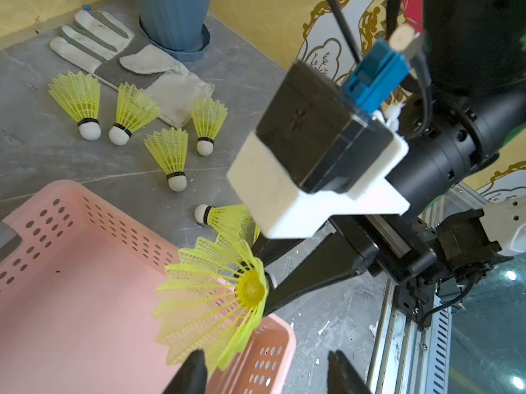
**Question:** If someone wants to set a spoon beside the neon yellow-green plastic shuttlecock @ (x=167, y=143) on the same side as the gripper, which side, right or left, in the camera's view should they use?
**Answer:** right

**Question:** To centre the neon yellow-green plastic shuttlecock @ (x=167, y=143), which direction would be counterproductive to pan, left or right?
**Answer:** right

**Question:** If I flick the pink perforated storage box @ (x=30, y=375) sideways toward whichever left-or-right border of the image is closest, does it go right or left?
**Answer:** left

